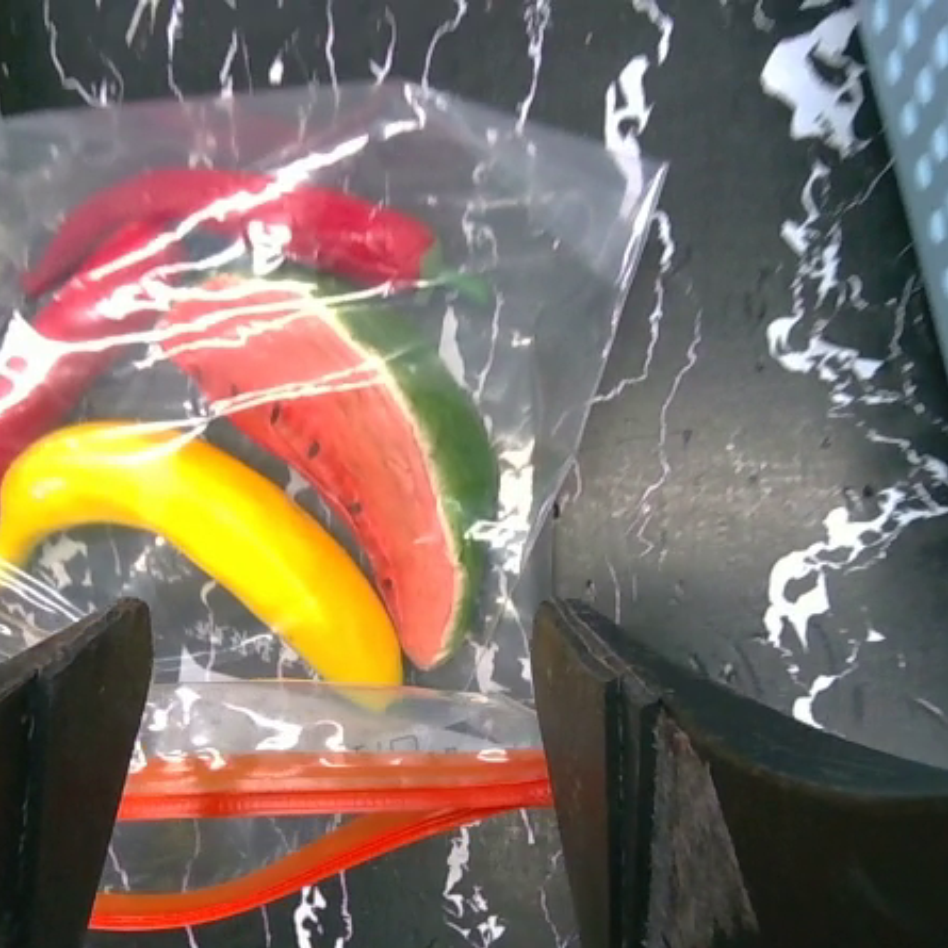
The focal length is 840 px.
1. Is the Euclidean distance from the gripper fingertips to the watermelon slice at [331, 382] at most 0.2 metres?
A: Yes B: No
A
2. hey, is the gripper to the right of the banana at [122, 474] right now?
A: No B: Yes
B
3. Moving the gripper 0.045 metres ahead, are its fingertips carried past the banana?
A: Yes B: No
B
